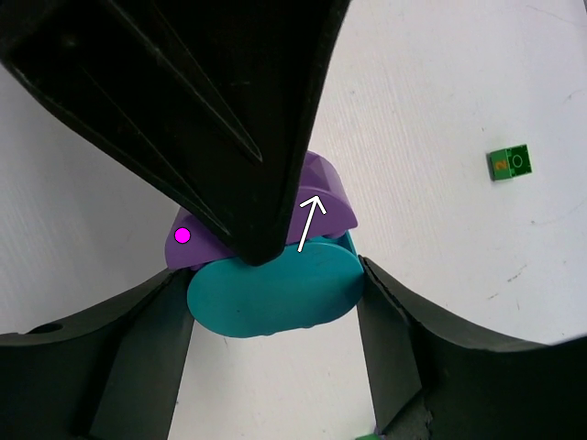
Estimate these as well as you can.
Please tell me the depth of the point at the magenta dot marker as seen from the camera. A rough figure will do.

around 4 in

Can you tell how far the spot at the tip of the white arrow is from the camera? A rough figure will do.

around 4 in

